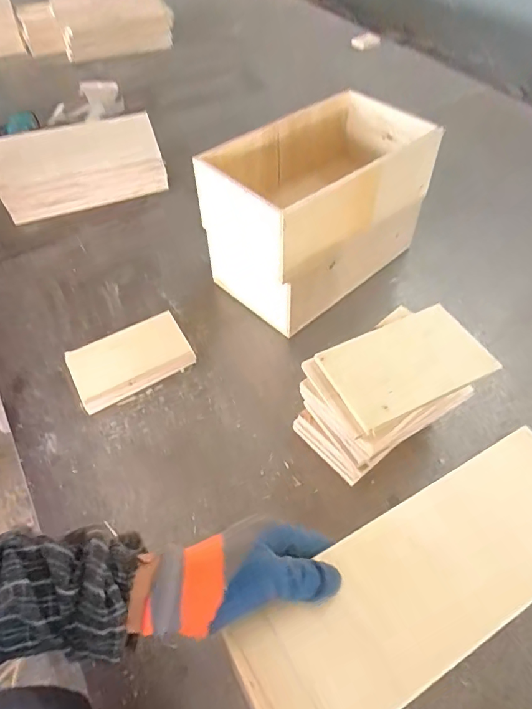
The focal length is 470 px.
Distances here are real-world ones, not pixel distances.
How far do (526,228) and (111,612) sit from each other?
3.514 feet

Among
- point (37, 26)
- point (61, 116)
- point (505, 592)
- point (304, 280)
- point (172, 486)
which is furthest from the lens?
point (37, 26)

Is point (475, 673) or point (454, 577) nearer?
point (454, 577)

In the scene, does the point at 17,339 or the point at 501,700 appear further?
the point at 17,339

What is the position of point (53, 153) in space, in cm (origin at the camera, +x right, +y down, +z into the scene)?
(-45.2, -42.8, 100.9)

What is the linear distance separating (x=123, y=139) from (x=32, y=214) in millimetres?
257

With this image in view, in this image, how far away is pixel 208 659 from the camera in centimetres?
53.2

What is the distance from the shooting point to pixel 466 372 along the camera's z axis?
1.792 ft

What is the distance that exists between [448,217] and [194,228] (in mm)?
549

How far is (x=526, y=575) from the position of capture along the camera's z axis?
38.2 centimetres

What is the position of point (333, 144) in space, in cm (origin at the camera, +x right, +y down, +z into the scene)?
(12.4, -38.6, 87.0)

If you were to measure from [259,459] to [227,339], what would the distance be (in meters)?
0.235

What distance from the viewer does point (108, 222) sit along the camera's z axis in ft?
3.459

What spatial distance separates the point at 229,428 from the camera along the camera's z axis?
0.710m

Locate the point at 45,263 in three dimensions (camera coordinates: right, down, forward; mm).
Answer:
(-450, -187, 969)

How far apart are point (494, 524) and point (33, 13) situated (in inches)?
83.12

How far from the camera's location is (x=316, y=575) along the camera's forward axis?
370 millimetres

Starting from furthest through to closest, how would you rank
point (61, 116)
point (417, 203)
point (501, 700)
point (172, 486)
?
point (61, 116) > point (417, 203) > point (172, 486) > point (501, 700)

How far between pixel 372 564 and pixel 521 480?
161mm

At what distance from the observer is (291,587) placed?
360 mm

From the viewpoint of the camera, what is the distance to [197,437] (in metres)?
0.703

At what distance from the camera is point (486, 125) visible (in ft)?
4.116
